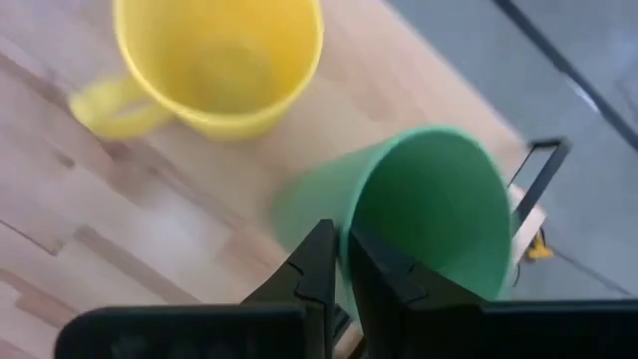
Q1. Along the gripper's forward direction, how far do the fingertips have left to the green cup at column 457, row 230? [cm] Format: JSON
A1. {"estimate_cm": 4.0}

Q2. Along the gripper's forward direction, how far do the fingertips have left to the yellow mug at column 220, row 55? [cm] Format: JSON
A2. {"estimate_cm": 14.1}

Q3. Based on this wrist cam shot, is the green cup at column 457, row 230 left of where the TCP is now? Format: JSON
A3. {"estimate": false}

